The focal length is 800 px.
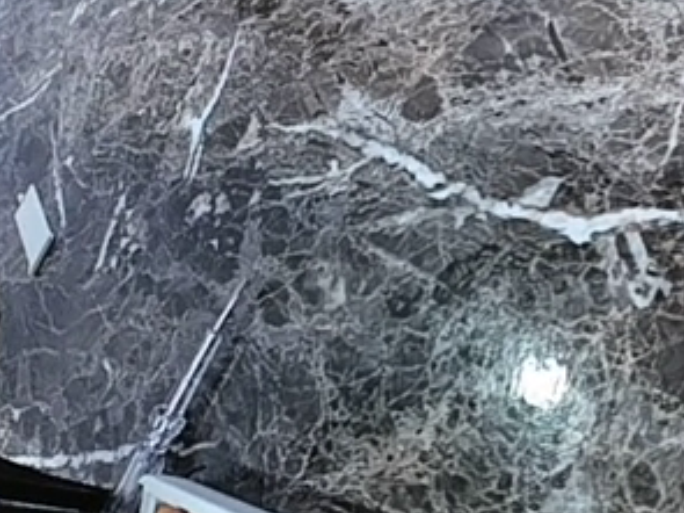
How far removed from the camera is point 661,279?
18.2 cm

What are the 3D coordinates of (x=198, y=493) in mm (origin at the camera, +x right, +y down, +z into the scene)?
(-48, 75, 248)

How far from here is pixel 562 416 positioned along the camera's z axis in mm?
190

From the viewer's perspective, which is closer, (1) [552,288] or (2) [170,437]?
(1) [552,288]

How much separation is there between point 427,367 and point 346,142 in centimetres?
9.0

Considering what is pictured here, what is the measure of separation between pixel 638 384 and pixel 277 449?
12.4cm

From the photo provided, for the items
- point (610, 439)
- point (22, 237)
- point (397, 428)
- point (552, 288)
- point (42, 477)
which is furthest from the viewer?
point (22, 237)

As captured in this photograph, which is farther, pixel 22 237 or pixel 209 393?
pixel 22 237

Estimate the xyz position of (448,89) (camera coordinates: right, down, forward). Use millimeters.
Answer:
(33, -53, 248)

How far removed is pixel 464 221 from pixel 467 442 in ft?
0.21

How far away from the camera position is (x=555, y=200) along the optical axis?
21.0cm

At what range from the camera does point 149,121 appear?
1.224ft

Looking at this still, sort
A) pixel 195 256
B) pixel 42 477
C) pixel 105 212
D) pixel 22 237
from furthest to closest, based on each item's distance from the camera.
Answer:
pixel 22 237
pixel 105 212
pixel 195 256
pixel 42 477

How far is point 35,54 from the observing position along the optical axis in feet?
1.71

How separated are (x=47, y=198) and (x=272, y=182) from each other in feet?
0.66

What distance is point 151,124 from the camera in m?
0.37

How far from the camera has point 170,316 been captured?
315 millimetres

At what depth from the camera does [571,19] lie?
22.4 cm

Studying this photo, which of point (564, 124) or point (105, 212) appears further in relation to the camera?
point (105, 212)

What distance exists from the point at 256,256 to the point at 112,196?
0.12 metres

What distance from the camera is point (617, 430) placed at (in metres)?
0.18

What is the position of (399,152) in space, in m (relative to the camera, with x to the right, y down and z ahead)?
(0.018, -0.034, 0.254)

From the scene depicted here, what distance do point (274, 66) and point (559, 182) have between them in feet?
0.48
